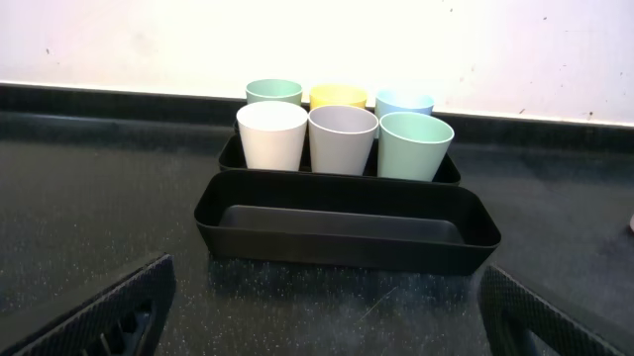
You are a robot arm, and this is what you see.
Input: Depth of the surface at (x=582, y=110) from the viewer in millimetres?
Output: 482
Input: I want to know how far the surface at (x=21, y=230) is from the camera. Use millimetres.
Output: 309
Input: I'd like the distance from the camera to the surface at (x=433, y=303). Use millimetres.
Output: 261
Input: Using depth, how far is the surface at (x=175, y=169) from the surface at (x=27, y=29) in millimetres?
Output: 337
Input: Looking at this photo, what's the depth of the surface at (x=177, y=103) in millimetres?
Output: 503
